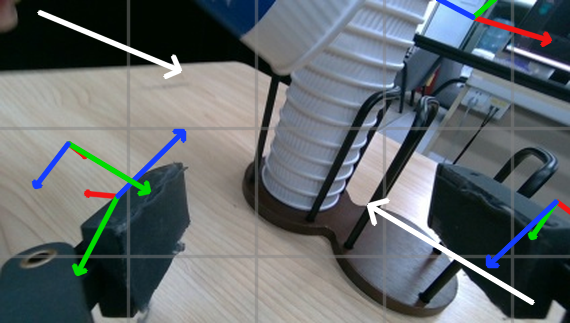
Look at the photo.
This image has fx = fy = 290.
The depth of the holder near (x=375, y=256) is 23.2 cm.
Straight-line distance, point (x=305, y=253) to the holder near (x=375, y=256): 5.6 cm.
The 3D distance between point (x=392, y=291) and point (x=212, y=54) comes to 143.8 cm.
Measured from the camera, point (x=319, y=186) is 24.2 cm away.
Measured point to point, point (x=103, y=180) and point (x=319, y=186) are 17.4 cm apart.
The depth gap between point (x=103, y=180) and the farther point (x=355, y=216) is 3.6 cm.
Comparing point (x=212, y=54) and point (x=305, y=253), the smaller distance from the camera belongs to point (x=305, y=253).
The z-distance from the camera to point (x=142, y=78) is 41.5 cm.
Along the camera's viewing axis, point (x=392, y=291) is 20.8 cm out.
